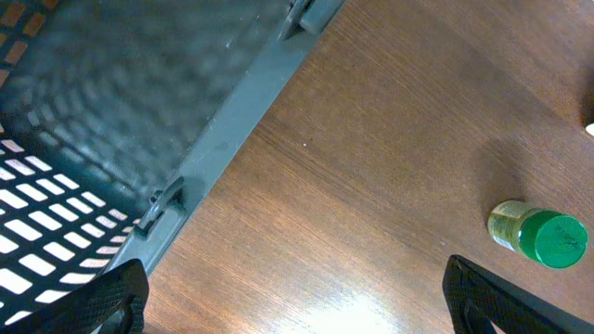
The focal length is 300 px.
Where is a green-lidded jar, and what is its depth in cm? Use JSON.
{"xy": [539, 232], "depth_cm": 35.1}
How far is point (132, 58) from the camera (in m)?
0.35
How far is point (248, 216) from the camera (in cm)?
41.0
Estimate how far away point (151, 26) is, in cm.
35.1
